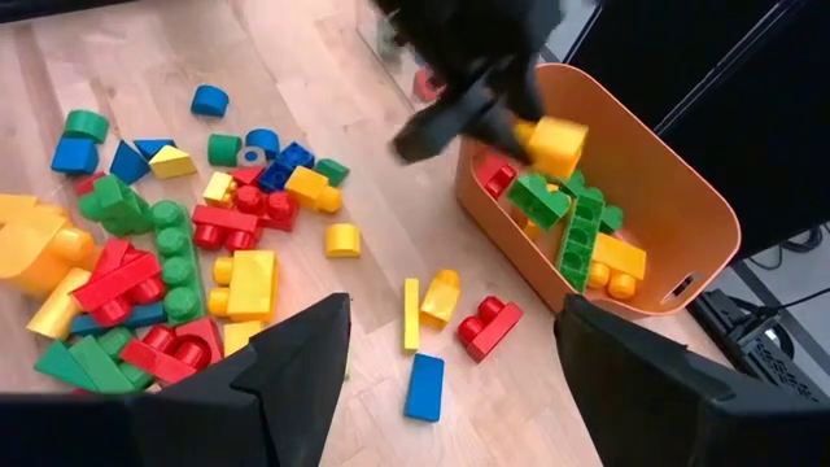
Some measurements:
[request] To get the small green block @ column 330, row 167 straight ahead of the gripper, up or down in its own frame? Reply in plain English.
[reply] It's down in the gripper's frame.
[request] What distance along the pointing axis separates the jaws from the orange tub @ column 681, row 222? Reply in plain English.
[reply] Roughly 32.0 centimeters.
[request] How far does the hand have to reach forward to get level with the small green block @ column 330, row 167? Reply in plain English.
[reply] Estimated 37.9 centimeters.
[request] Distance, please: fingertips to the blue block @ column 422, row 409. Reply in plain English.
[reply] It's 30.1 centimeters.
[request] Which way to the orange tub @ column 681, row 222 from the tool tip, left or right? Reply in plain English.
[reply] Right, judging by the image.
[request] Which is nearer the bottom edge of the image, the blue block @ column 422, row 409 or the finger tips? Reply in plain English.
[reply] The blue block @ column 422, row 409 is closer to the bottom edge than the finger tips.
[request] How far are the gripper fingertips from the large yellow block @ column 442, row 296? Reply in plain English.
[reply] Close to 31.6 centimeters.
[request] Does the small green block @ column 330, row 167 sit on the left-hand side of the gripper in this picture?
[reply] Yep.
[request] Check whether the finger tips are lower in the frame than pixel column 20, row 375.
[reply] Nope.
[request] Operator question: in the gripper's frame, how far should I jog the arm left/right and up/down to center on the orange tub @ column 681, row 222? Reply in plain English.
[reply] Move 26.7 centimeters right and 8.5 centimeters down.
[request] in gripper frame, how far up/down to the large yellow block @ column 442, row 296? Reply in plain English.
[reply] It's 15.0 centimeters down in the gripper's frame.
